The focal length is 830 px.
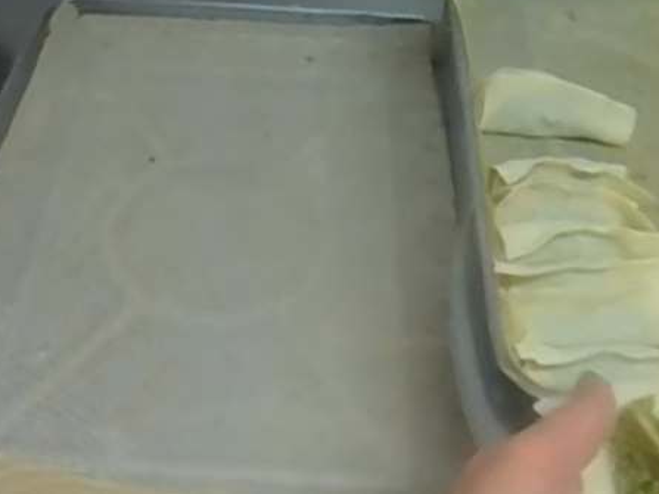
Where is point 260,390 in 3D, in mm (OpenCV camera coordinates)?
(-50, 101, 586)

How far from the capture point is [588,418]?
12.86 inches

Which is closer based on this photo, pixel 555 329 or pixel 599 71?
pixel 555 329

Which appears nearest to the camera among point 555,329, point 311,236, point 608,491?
point 608,491

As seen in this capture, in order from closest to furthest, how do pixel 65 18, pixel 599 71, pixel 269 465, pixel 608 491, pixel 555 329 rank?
1. pixel 608 491
2. pixel 555 329
3. pixel 269 465
4. pixel 599 71
5. pixel 65 18

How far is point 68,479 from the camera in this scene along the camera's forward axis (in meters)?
0.51

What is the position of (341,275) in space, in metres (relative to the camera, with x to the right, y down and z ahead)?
(0.008, 0.022, 0.668)

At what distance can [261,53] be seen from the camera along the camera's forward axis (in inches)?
32.93

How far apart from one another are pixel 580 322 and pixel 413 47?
48.4 cm

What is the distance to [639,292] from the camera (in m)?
0.47

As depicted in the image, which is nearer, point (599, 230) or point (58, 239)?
point (599, 230)

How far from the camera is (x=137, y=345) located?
1.955 ft

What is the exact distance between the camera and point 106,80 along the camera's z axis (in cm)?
77.9

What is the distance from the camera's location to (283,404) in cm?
57.8

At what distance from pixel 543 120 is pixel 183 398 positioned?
308 millimetres

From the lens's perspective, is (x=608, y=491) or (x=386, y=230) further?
(x=386, y=230)

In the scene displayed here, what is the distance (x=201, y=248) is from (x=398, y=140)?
0.22 meters

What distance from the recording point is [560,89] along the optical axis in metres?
0.56

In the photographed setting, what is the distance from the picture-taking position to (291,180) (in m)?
0.74

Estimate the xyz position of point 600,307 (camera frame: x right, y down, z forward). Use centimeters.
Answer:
(14.4, 3.2, 46.4)

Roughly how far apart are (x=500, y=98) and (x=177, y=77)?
0.36 metres

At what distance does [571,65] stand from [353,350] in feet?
0.85

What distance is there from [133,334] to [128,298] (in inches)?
1.38
